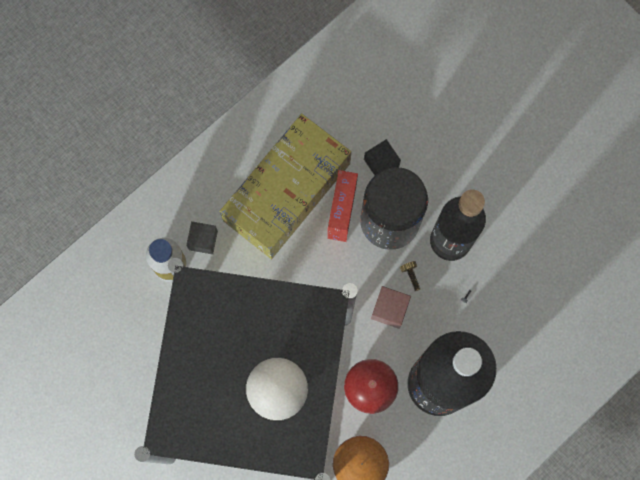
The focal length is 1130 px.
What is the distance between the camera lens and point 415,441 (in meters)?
1.550

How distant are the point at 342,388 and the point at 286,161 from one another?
0.323 m

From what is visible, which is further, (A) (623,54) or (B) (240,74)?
(B) (240,74)

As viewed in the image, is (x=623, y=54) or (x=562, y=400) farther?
(x=623, y=54)

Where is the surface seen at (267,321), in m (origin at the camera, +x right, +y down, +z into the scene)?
(-0.062, 0.096, 1.337)

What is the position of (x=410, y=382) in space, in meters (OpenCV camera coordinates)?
(0.121, 0.190, 1.512)

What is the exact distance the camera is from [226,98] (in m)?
2.510

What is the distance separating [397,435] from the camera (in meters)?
1.551

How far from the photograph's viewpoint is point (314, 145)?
1.567m

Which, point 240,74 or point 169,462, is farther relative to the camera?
point 240,74

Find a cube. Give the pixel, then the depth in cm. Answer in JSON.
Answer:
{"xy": [381, 157], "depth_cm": 159.4}

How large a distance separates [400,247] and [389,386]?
0.678ft

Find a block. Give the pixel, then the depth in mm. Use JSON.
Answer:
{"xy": [202, 237], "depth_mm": 1572}

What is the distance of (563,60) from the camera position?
1664 millimetres

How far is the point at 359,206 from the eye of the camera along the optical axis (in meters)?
1.618

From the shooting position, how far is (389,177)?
58.01 inches

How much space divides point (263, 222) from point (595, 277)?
0.475 metres

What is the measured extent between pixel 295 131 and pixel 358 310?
26.5 centimetres

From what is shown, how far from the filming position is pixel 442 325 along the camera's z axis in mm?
1583
